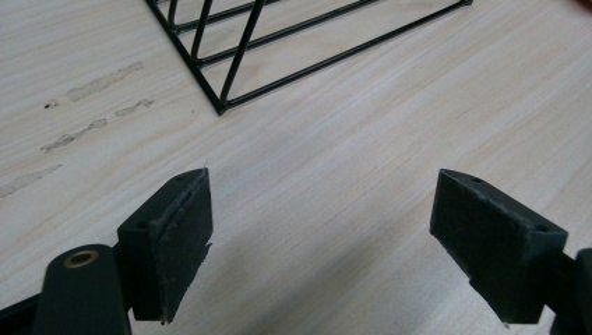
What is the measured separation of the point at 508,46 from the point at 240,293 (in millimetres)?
219

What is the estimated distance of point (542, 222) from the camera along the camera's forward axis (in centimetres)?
6.6

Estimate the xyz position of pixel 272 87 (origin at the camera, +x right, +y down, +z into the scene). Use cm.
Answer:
(-1.3, -4.4, 16.6)

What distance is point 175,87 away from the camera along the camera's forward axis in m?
0.16

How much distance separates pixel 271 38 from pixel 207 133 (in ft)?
0.24

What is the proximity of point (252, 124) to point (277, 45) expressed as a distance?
0.193ft

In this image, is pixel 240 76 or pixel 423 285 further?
pixel 240 76

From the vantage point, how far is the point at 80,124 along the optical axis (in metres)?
0.15

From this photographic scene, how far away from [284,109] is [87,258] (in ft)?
0.38

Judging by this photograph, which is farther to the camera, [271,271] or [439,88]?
[439,88]

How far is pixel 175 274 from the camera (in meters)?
0.07

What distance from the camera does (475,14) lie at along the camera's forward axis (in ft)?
0.68

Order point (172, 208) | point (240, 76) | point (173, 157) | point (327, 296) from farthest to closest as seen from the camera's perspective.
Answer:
point (240, 76), point (173, 157), point (327, 296), point (172, 208)

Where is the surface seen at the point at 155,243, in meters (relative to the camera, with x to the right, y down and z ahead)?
(-0.030, 0.016, 0.064)

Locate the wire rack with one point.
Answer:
(222, 106)

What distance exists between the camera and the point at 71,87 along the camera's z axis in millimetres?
156

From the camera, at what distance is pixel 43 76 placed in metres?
0.16

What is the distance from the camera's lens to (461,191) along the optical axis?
0.08 m
